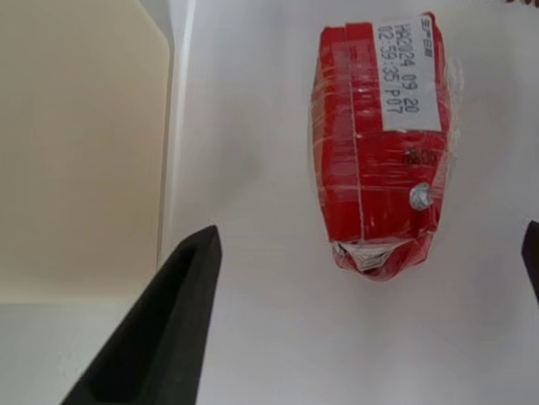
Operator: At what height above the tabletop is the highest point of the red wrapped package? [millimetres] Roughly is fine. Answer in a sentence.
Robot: Its top is 90 mm up.
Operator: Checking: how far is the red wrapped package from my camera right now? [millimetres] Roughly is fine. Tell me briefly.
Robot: 101 mm.
